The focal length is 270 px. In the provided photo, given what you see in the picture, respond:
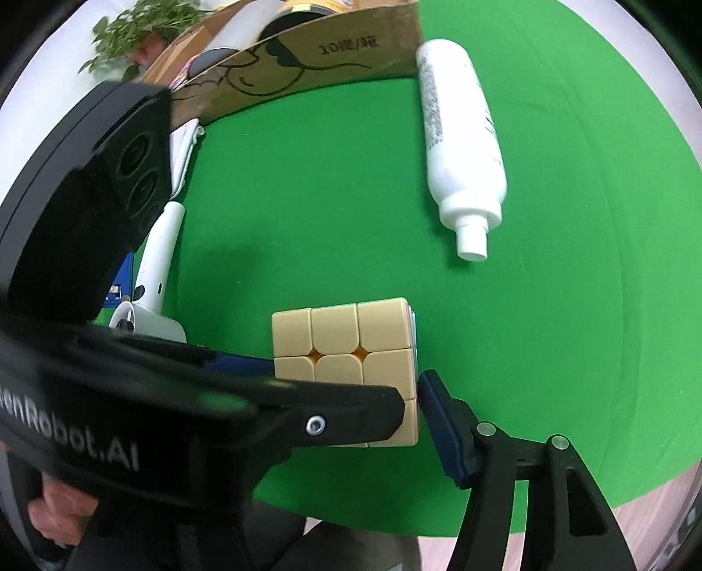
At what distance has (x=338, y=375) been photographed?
112 millimetres

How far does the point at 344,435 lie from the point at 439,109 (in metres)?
0.18

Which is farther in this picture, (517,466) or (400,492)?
(400,492)

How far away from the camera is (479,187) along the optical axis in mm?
117

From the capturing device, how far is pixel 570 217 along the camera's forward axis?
0.12 metres

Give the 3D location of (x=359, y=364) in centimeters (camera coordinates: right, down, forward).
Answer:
(0.4, 2.5, 11.0)

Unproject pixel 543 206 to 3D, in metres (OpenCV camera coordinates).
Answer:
(0.114, -0.058, 0.124)

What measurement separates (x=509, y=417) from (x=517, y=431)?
0.01 metres

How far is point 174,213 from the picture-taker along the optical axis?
0.20 m

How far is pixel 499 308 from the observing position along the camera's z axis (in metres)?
0.13

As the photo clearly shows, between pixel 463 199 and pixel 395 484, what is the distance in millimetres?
162

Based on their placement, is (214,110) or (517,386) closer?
(517,386)

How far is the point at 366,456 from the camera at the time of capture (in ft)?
0.47

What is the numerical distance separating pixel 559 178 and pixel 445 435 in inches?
6.45

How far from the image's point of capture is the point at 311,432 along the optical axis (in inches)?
2.78

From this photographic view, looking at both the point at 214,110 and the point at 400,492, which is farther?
the point at 214,110

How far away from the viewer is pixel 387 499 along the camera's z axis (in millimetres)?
133

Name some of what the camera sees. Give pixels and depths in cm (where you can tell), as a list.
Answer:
- cube (347, 347): 11.2 cm
- white bottle (463, 141): 12.1 cm
- cardboard box (307, 66)
